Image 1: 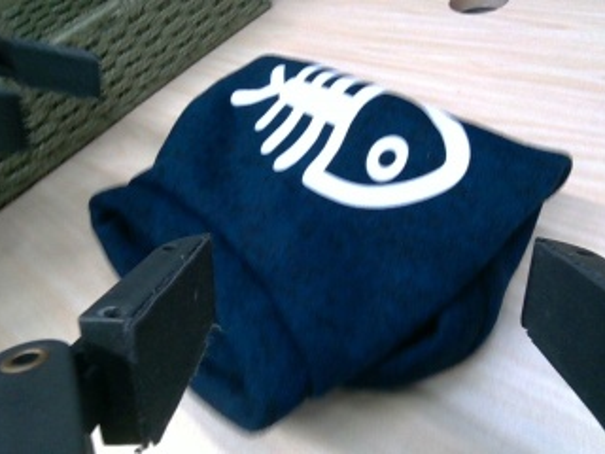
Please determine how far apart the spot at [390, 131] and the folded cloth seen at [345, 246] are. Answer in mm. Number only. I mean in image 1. 58
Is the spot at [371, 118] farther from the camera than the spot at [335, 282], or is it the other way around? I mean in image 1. spot at [371, 118]
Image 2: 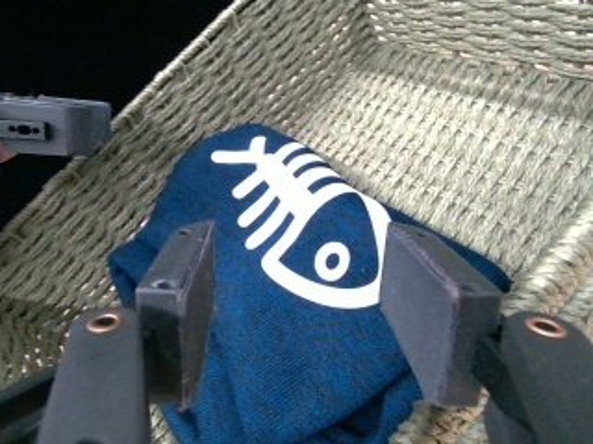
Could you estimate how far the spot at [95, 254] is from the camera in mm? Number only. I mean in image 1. 268
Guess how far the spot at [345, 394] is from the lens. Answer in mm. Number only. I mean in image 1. 172
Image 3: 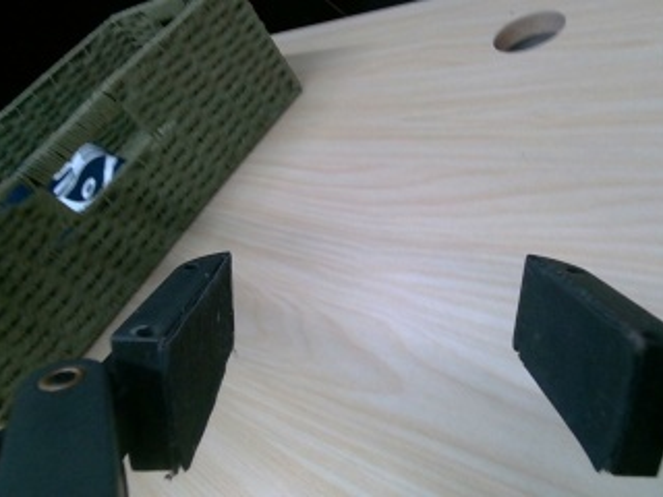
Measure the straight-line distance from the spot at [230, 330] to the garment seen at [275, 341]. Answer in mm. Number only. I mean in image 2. 26
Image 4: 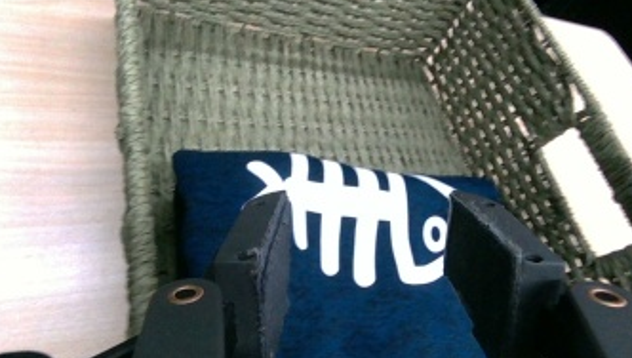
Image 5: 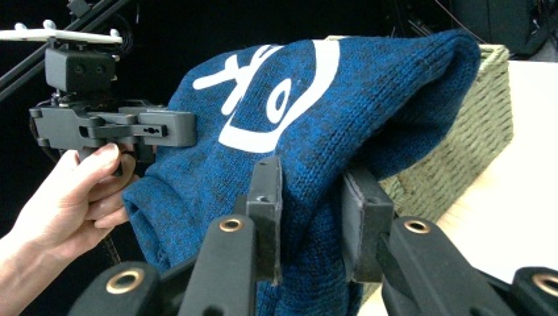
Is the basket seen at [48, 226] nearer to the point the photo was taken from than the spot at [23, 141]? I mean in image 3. yes
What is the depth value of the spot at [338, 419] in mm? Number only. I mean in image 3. 213
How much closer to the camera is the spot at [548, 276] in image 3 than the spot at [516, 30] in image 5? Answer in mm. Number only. 985
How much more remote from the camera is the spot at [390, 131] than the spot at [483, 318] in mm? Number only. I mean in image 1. 28
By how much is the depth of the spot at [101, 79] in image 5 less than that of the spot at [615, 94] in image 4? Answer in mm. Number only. 307
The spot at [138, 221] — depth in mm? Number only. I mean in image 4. 111
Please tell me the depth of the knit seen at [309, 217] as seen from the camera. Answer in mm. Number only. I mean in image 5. 83
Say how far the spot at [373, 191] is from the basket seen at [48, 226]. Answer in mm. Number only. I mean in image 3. 228
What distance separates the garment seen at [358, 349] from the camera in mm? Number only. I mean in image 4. 187
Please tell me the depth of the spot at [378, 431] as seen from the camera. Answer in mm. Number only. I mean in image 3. 200
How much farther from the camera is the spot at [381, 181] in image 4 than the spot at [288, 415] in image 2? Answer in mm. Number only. 37
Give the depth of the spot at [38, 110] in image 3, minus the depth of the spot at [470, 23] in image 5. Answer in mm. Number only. -658
